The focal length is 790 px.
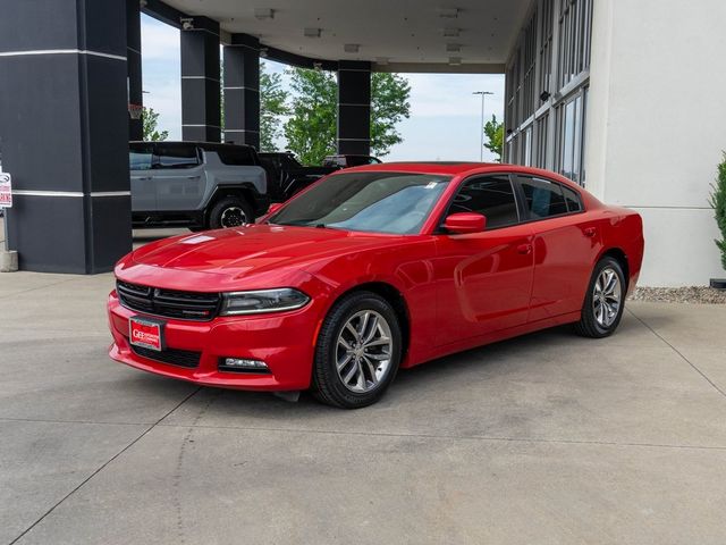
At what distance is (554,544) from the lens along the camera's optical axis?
10.5ft

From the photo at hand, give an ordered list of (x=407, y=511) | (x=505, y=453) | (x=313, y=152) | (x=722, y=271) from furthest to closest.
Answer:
(x=313, y=152)
(x=722, y=271)
(x=505, y=453)
(x=407, y=511)

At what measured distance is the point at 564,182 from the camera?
6863 millimetres

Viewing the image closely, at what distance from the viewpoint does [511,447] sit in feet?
14.1

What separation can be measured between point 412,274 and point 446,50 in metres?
33.5

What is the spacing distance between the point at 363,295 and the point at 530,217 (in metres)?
2.05

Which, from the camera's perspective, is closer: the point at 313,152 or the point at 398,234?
the point at 398,234

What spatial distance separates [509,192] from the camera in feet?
20.5

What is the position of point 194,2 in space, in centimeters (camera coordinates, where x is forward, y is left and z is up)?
(2581, 549, 879)

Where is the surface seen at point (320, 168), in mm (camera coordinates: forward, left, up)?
(22422, 1205, 2941)

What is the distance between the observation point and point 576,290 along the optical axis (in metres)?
6.62

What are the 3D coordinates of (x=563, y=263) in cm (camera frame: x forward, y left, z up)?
(641, -162, 7)

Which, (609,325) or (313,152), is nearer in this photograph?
(609,325)

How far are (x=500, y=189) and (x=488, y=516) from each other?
3257 millimetres

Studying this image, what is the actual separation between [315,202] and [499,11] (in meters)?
22.9

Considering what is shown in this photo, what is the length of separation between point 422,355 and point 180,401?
1.60m

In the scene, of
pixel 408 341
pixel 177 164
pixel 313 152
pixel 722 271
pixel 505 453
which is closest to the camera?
pixel 505 453

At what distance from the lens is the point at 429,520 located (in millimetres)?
3402

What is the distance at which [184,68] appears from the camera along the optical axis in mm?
27688

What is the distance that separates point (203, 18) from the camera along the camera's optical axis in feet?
91.9

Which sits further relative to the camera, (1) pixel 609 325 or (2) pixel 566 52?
(2) pixel 566 52

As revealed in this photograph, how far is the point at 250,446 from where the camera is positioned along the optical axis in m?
4.26

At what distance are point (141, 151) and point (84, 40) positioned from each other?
4.50 m
